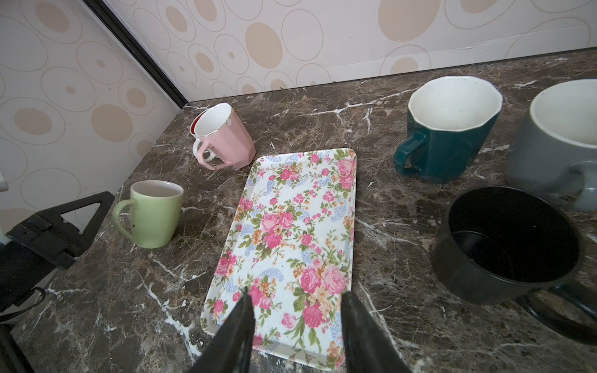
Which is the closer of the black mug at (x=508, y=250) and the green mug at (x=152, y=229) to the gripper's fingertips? the black mug
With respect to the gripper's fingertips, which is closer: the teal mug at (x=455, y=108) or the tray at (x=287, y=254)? the tray
